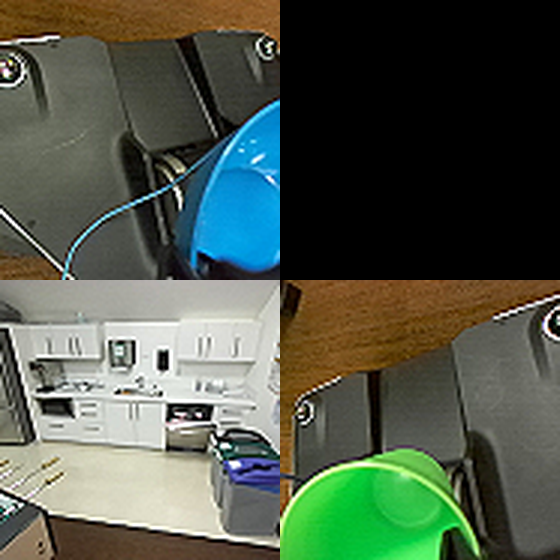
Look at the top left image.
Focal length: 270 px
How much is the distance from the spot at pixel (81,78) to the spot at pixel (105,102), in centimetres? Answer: 5.8
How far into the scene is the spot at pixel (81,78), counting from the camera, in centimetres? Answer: 45.9
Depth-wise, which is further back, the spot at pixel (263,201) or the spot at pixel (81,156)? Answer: spot at pixel (81,156)
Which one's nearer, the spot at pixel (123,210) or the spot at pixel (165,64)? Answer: spot at pixel (123,210)
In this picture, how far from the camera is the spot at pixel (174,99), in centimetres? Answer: 54.8
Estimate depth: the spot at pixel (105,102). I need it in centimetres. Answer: 46.0
